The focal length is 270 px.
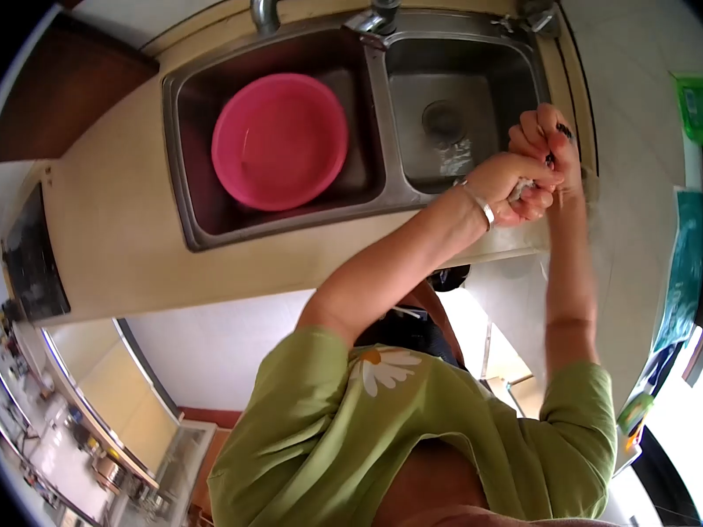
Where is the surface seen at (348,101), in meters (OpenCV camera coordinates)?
(-0.013, -0.377, 0.550)

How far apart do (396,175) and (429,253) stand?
21.8 centimetres

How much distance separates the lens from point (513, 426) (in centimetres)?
18.4

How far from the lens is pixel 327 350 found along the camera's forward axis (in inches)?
9.13

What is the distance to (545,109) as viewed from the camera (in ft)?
0.576

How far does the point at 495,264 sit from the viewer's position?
38.43 inches

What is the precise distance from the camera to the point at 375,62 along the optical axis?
0.357 m

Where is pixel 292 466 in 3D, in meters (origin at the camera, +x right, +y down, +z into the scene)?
(-0.038, 0.122, 0.127)

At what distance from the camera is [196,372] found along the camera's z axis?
157.4 centimetres

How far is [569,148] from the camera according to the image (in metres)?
0.177

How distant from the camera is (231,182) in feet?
1.718

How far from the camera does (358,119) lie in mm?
560

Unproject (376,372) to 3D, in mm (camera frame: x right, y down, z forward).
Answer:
(24, 107, 252)
